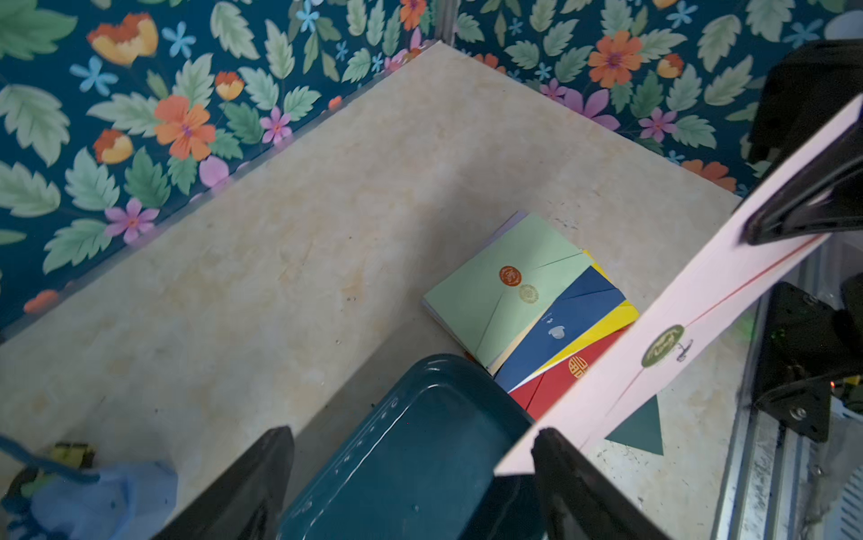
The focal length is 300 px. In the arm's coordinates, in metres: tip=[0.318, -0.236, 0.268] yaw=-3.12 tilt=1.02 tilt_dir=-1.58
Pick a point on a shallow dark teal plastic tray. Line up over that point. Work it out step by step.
Shallow dark teal plastic tray: at (420, 467)
Where the gripper would land: (408, 461)
Error right in the image ≈ 0.013 m
Error up in the image ≈ -0.005 m
Image right, in the arm's axes = (cos(yaw), sin(yaw)) = (cos(-3.12), sin(-3.12)) = (-1.000, -0.022)
Image up, in the arm's axes = (-sin(yaw), cos(yaw)) = (0.022, -1.000)
Move = error right * image right + error up * image up = 0.013 * (-1.000, -0.022) + (-0.005) * (0.022, -1.000) = (-0.013, 0.005) m
Goal = tip + move = (0.318, -0.236) + (-0.013, 0.005) = (0.305, -0.231) m
Distance to move = sqrt((-0.013)^2 + 0.005^2) = 0.014 m
Already lined up (within 0.02 m)? 0.014 < 0.02, so yes
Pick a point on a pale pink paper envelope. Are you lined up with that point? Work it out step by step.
Pale pink paper envelope: at (678, 328)
Where the gripper would land: (408, 461)
Error right in the image ≈ 0.146 m
Error up in the image ≈ 0.055 m
Image right, in the arm's axes = (cos(yaw), sin(yaw)) = (cos(-3.12), sin(-3.12)) = (-1.000, -0.022)
Image up, in the arm's axes = (-sin(yaw), cos(yaw)) = (0.022, -1.000)
Move = error right * image right + error up * image up = 0.146 * (-1.000, -0.022) + 0.055 * (0.022, -1.000) = (-0.145, -0.058) m
Goal = tip + move = (0.318, -0.236) + (-0.145, -0.058) = (0.173, -0.294) m
Distance to move = sqrt((-0.145)^2 + (-0.058)^2) = 0.156 m
Lined up (within 0.02 m)? 0.156 >= 0.02, so no
